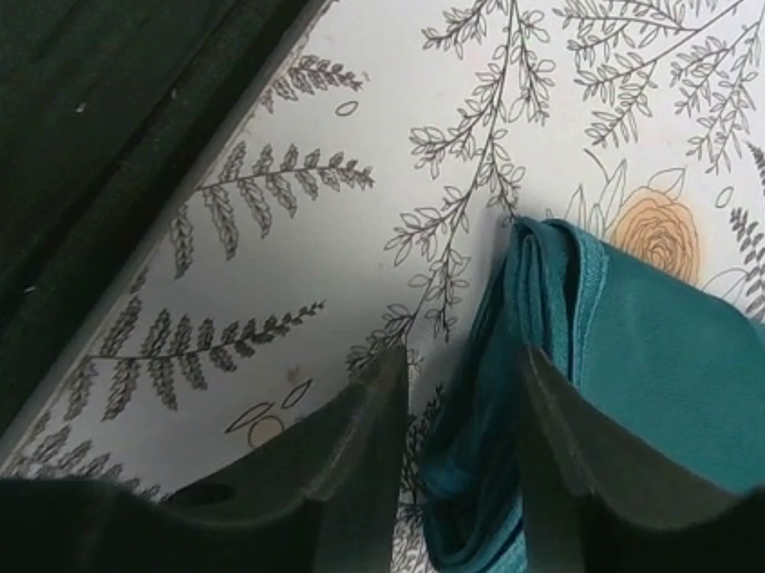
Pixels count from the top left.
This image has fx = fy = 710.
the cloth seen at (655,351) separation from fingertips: 5.1 cm
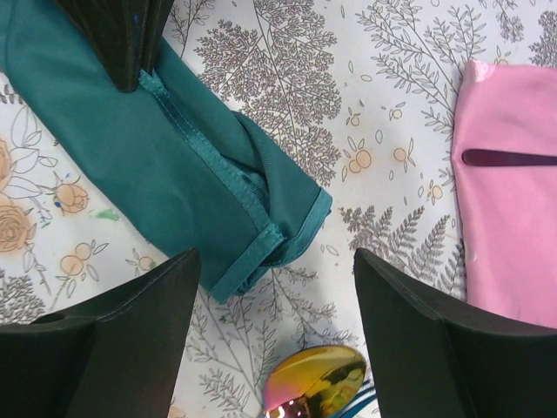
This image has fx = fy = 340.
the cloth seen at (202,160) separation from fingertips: 6.3 cm
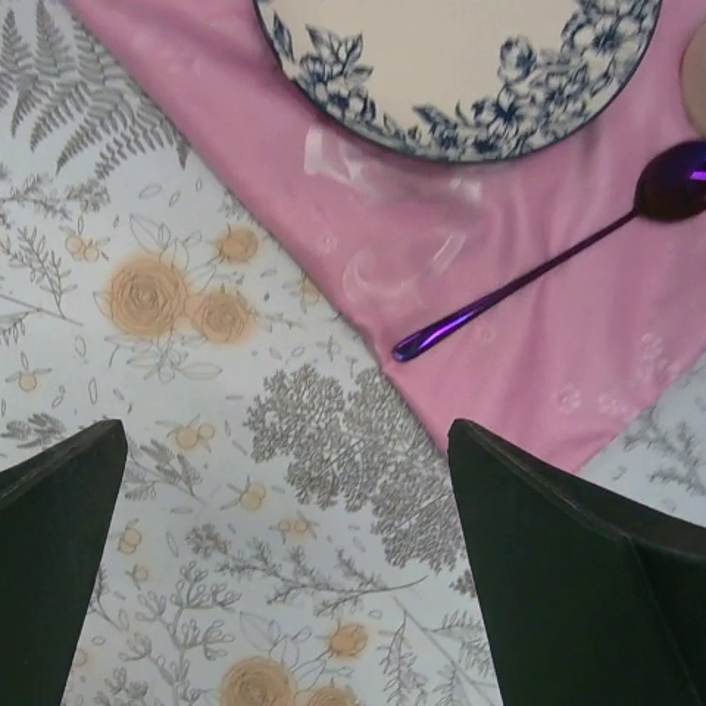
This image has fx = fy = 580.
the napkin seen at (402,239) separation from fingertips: 18.7 cm
